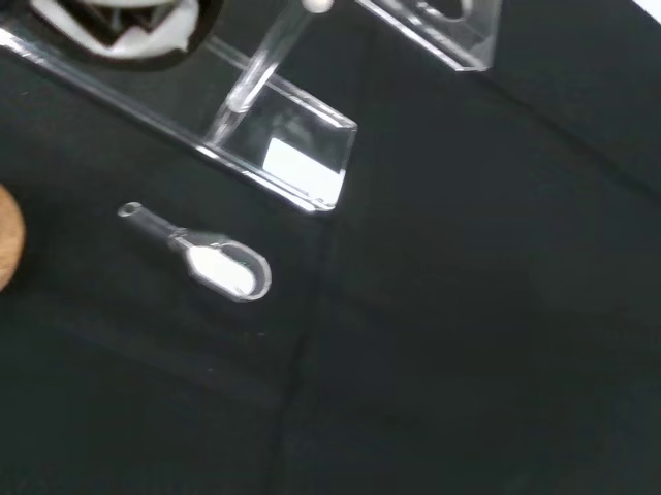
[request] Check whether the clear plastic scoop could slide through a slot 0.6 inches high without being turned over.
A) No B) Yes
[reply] A
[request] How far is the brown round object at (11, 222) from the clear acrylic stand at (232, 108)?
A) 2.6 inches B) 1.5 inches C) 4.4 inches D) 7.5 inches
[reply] D
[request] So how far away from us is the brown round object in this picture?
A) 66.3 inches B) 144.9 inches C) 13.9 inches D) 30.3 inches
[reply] C
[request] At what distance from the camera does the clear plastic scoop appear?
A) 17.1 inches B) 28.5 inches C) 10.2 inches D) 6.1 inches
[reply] A
